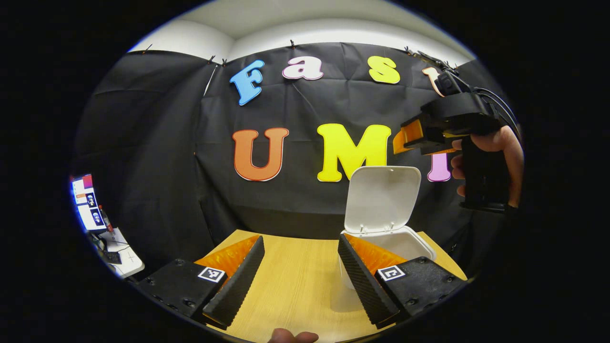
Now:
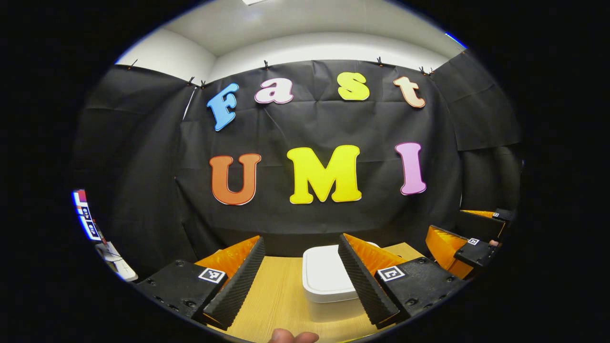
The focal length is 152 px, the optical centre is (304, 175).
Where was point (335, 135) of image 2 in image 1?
[367, 114]
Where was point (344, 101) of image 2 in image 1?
[376, 82]
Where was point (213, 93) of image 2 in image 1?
[236, 69]
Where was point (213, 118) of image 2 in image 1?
[237, 93]
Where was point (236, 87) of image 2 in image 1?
[262, 64]
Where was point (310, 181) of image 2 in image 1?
[340, 159]
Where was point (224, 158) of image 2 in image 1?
[248, 132]
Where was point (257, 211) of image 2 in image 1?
[281, 188]
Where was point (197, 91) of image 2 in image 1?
[218, 69]
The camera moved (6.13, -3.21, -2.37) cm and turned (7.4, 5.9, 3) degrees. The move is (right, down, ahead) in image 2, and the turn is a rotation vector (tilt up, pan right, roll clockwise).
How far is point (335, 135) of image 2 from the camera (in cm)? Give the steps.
Same point in image 1: (367, 114)
Lens distortion: too large to triangulate
Depth ≈ 70.3 cm
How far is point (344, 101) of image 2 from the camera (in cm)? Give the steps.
Same point in image 1: (376, 82)
Lens distortion: too large to triangulate
Depth ≈ 69.9 cm
